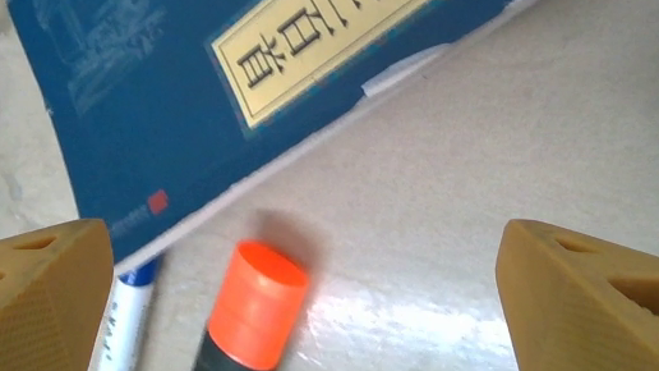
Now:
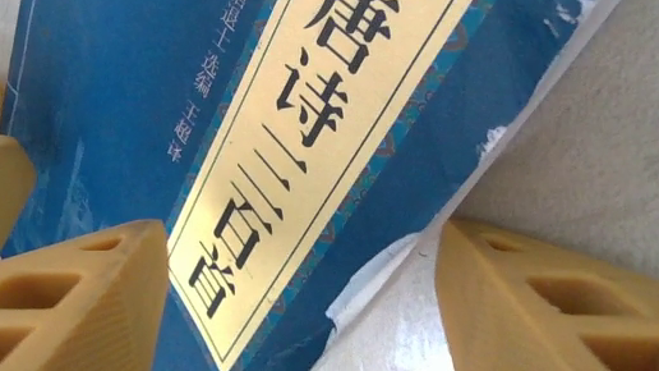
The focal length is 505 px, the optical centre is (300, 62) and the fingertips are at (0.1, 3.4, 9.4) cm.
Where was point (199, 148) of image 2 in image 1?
out of view
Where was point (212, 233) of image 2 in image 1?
[275, 29]
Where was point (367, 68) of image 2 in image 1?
out of view
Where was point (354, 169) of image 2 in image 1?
[415, 2]
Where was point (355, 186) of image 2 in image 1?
[412, 12]
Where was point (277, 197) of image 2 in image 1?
[347, 12]
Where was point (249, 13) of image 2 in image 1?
out of view
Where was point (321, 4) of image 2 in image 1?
out of view
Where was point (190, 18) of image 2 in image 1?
out of view
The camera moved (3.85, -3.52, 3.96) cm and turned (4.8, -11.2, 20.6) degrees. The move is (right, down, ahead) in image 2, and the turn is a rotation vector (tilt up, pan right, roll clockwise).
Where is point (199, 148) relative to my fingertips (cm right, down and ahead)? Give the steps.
In image 1: out of view, so can't triangulate
Depth ~ 10.6 cm
Right of the camera = (x - centre x) * depth / focal length = (199 - 300) * 10.6 / 505 = -2.1 cm
Down from the camera = (y - centre y) * depth / focal length = (148 - 62) * 10.6 / 505 = 1.8 cm
From the fingertips = (right, down, depth) - fingertips = (-2.1, 1.8, 10.6) - (0.1, 3.4, 9.4) = (-2.2, -1.6, 1.2) cm
Between the fingers? no
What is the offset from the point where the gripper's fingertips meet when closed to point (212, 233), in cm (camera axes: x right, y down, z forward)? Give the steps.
In image 1: (275, 29)
Lens distortion: small
Corrected for the turn = (275, 29) rotated by (-4.8, 11.2, -20.6) degrees = (370, 64)
Shift in y = 64 - 233 = -169 px
Pixels from centre = 64 - 62 = 2 px
Depth = (focal length * move down - pixels from centre * move ahead) / shift = (505 * (-3.52) - 2 * 3.96) / (-169) = (-1777.6 - 7.92) / (-169) = -1785.52 / (-169) = 10.6 cm
Right of the camera = (x - centre x) * depth / focal length = (212 - 300) * 10.6 / 505 = -1.8 cm
Down from the camera = (y - centre y) * depth / focal length = (233 - 62) * 10.6 / 505 = 3.6 cm
From the fingertips = (right, down, depth) - fingertips = (-1.8, 3.6, 10.6) - (0.1, 3.4, 9.4) = (-1.9, 0.2, 1.2) cm
Between the fingers? maybe
